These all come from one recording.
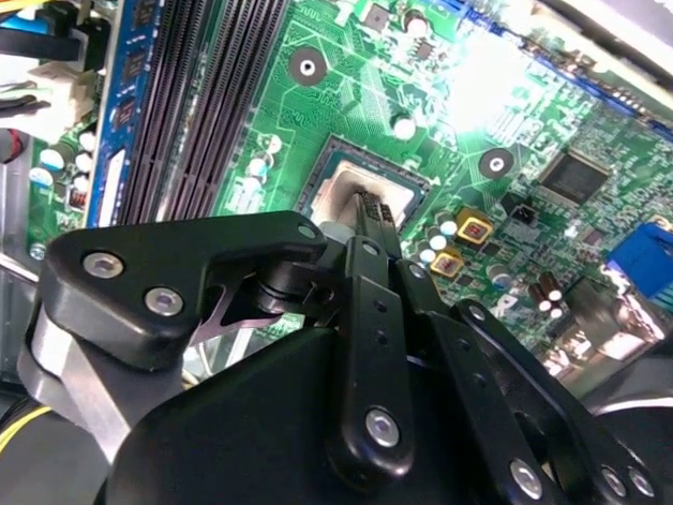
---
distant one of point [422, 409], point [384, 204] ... Point [384, 204].
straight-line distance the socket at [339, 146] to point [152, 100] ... 6.3 cm.
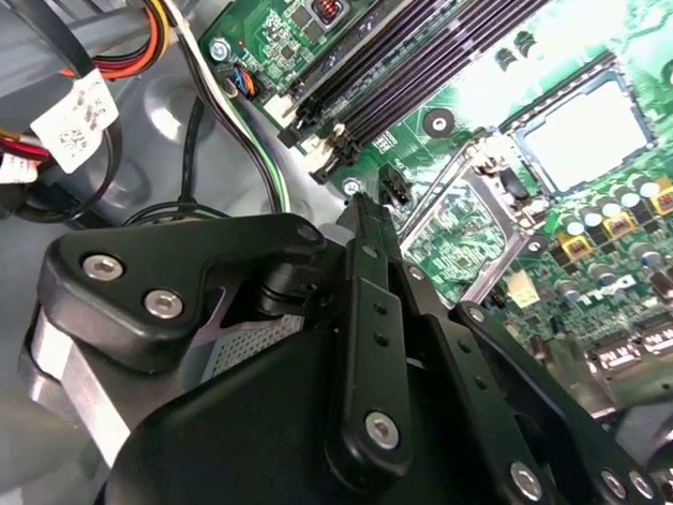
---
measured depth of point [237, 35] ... 14.9 cm.
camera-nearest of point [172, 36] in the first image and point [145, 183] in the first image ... Point [172, 36] in the first image.
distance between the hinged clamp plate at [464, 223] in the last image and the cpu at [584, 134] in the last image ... 5.8 cm.
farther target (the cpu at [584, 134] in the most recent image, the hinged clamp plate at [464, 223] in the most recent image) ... The hinged clamp plate.
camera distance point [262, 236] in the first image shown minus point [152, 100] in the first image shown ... -3.6 cm.
